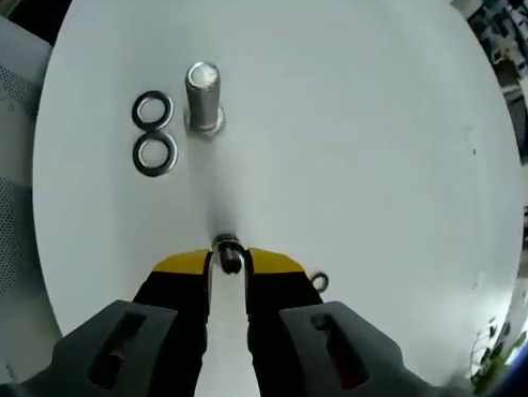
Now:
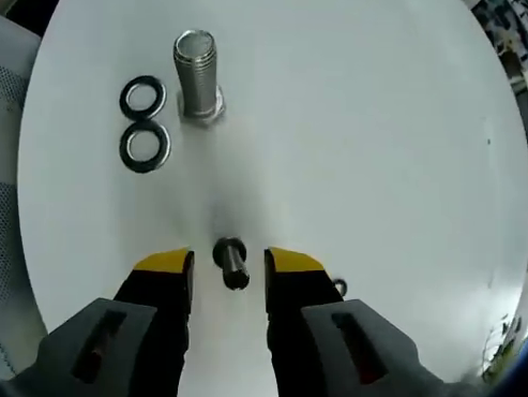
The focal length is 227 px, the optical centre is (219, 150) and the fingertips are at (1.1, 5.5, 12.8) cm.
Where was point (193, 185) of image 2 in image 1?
[197, 189]
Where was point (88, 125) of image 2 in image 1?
[102, 133]
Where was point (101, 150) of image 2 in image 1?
[112, 156]
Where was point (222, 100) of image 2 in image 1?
[222, 116]
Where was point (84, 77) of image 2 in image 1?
[96, 89]
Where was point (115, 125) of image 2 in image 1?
[127, 134]
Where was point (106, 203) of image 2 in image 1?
[119, 204]
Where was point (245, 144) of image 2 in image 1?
[242, 154]
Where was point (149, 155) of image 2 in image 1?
[158, 162]
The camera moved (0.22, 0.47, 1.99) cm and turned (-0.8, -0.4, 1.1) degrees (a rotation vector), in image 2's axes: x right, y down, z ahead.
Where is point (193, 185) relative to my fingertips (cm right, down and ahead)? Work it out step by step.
Same point in image 1: (197, 189)
Lens distortion: small
Corrected for the turn = (197, 189) rotated by (0.8, 0.4, -1.1) degrees = (199, 186)
Parallax in x = 199 - 193 = 6 px, too small to triangulate
Depth: about 13.9 cm
Right of the camera = (x - centre x) * depth / focal length = (193 - 219) * 13.9 / 227 = -1.6 cm
Down from the camera = (y - centre y) * depth / focal length = (185 - 150) * 13.9 / 227 = 2.1 cm
Offset = (right, down, depth) - fingertips = (-1.6, 2.1, 13.9) - (1.1, 5.5, 12.8) = (-2.7, -3.4, 1.1) cm
Between the fingers? no
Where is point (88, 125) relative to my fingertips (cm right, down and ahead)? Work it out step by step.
Same point in image 1: (102, 133)
Lens distortion: too large to triangulate
Depth: about 14.8 cm
Right of the camera: about -9.8 cm
Down from the camera: about -1.9 cm
Offset = (right, down, depth) - fingertips = (-9.8, -1.9, 14.8) - (1.1, 5.5, 12.8) = (-10.9, -7.4, 2.0) cm
Between the fingers? no
